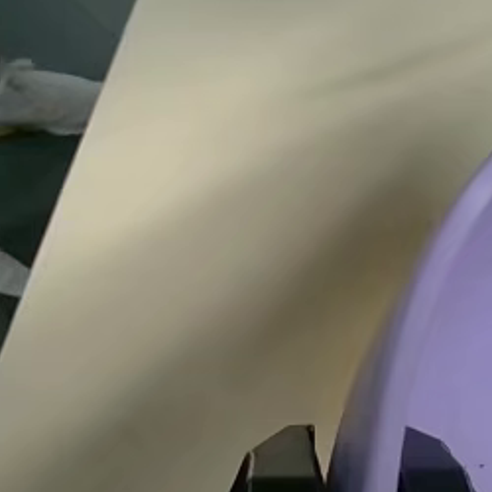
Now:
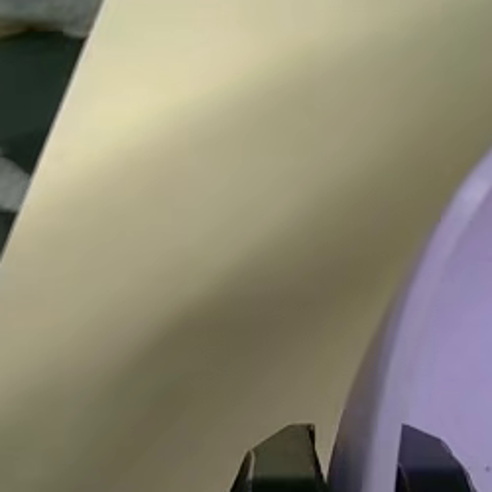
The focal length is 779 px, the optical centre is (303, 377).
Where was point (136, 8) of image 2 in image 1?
[100, 155]
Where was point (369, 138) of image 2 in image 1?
[271, 242]
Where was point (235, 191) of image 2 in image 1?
[172, 284]
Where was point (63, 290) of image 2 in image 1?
[49, 358]
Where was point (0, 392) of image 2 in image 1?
[5, 430]
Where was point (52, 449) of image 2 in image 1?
[42, 469]
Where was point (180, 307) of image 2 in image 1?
[132, 368]
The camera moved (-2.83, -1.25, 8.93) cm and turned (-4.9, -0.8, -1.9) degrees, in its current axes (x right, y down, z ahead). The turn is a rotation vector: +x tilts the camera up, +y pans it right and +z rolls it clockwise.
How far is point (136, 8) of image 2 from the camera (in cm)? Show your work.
Match in image 1: (100, 155)
Lens distortion: small
With the camera's turn undone = (100, 155) rotated by (4.9, 0.8, 1.9) degrees = (115, 75)
Shift in y = 75 - 8 = 67 px
Pixels from centre = 75 - 377 = -302 px
Depth = (focal length * move down - pixels from centre * move ahead) / shift = (779 * (-1.25) - (-302) * 8.93) / 67 = (-973.75 - (-2696.86)) / 67 = 1723.11 / 67 = 25.7 cm
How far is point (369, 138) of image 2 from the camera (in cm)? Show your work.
Match in image 1: (271, 242)
Lens distortion: small
With the camera's turn undone = (271, 242) rotated by (4.9, 0.8, 1.9) degrees = (287, 171)
Shift in x = 287 - 369 = -82 px
Pixels from centre = 287 - 303 = -16 px
Depth = (focal length * move right - pixels from centre * move ahead) / shift = (779 * (-2.83) - (-16) * 8.93) / (-82) = (-2204.57 - (-142.88)) / (-82) = -2061.69 / (-82) = 25.1 cm
